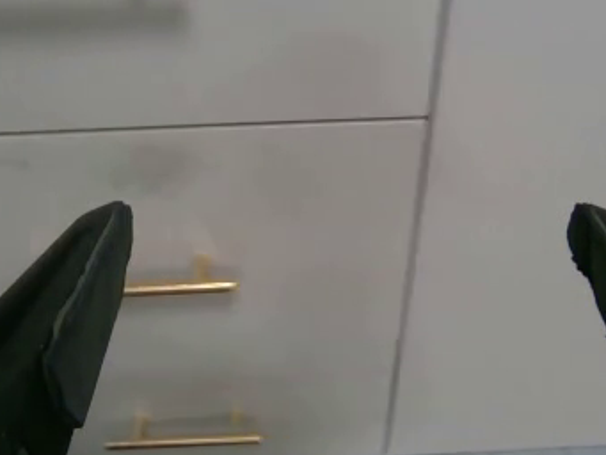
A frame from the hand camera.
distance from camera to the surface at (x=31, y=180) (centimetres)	36.7
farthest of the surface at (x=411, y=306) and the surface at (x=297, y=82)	surface at (x=411, y=306)
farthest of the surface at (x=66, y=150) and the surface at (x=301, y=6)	surface at (x=66, y=150)
